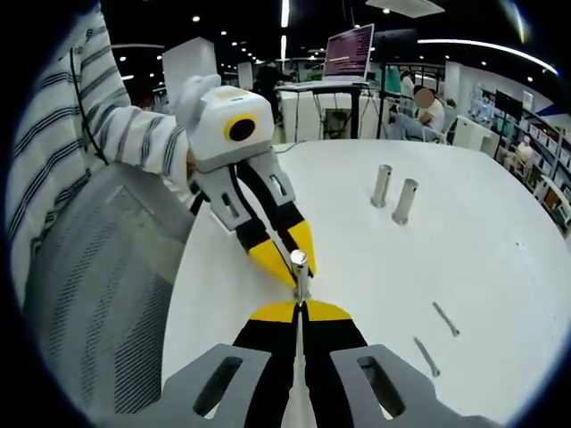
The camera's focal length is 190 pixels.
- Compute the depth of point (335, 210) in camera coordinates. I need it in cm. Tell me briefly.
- Point (335, 210) sits 27.4 cm from the camera.
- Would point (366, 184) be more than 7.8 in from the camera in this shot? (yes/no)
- yes
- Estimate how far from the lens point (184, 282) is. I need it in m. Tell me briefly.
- In camera coordinates, point (184, 282) has a depth of 0.193 m.
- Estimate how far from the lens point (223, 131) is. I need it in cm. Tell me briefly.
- Along the camera's viewing axis, point (223, 131) is 12.3 cm out.
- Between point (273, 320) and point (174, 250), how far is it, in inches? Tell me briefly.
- As the crow flies, point (174, 250) to point (273, 320) is 9.0 in.
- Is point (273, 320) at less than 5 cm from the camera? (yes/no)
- no
